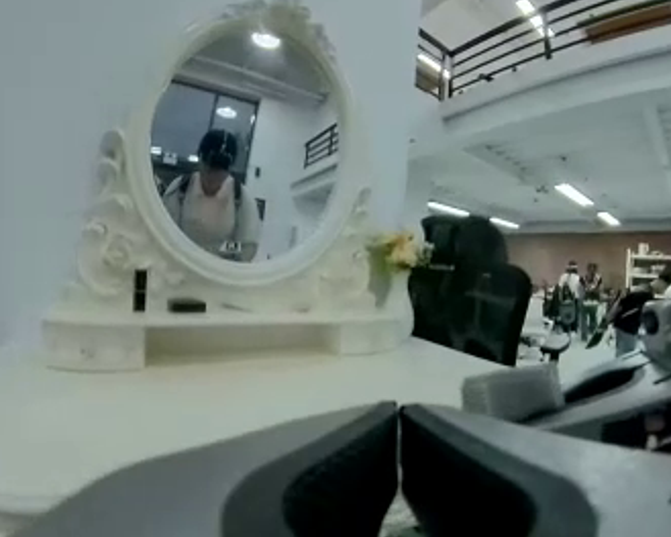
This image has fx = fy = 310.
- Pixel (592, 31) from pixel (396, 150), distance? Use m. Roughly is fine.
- 2.8 meters
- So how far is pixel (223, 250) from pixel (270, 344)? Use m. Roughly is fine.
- 0.2 meters
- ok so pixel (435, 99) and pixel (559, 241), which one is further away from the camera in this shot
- pixel (559, 241)
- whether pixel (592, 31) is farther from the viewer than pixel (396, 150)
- yep
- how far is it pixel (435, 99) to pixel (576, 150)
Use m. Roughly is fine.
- 1.8 meters
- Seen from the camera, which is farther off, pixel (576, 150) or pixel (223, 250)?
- pixel (576, 150)
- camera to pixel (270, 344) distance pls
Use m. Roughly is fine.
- 0.6 meters
